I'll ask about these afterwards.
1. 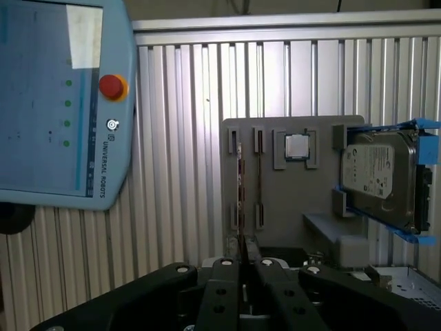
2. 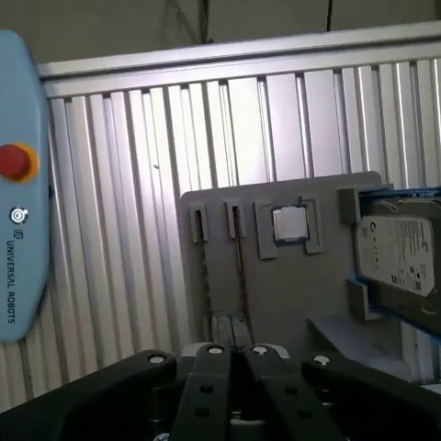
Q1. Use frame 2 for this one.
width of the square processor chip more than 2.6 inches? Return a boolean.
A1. False

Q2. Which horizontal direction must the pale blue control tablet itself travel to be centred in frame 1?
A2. Right.

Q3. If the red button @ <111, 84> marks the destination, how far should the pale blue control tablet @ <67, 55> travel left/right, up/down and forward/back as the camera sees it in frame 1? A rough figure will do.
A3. 3 inches right, 2 inches down, 1 inch back.

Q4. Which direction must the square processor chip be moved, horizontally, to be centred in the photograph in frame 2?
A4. Left.

